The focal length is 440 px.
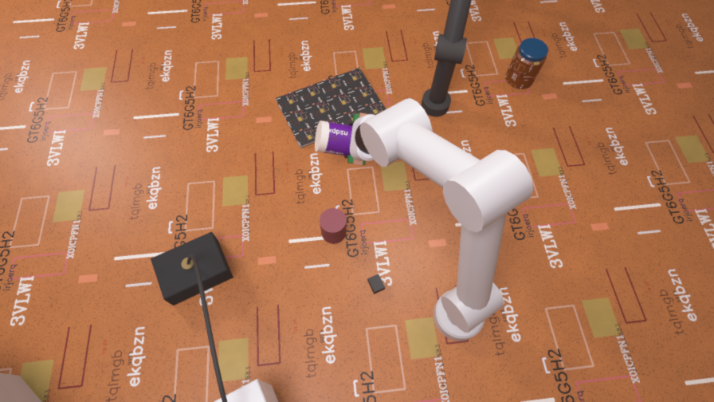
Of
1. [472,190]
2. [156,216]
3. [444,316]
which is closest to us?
[472,190]

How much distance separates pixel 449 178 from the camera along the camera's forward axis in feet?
1.847

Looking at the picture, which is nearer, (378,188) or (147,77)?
(378,188)

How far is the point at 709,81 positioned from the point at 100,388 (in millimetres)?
1617

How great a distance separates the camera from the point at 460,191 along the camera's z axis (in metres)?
0.529

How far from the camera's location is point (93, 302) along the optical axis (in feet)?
2.961

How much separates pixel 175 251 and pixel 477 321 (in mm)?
598

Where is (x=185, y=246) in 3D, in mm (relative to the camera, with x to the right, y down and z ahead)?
(-349, 92, 901)

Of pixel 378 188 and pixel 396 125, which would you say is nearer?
pixel 396 125

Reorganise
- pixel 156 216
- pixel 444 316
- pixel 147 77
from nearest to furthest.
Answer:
pixel 444 316 → pixel 156 216 → pixel 147 77

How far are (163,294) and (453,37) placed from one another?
782 mm

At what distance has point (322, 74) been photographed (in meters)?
1.179

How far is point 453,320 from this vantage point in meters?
0.799

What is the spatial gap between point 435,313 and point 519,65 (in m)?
0.650

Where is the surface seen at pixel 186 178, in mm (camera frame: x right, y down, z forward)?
(-399, -53, 1034)

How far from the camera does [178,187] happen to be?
1023 mm

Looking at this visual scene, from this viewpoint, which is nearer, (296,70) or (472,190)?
(472,190)

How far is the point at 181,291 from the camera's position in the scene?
0.861 metres

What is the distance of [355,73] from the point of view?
1.170m

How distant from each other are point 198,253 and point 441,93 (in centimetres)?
65.9

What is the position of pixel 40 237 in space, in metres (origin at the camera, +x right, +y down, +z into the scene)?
(-0.689, 0.079, 0.964)

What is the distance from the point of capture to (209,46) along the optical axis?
1.218 meters

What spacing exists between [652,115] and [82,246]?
1397mm
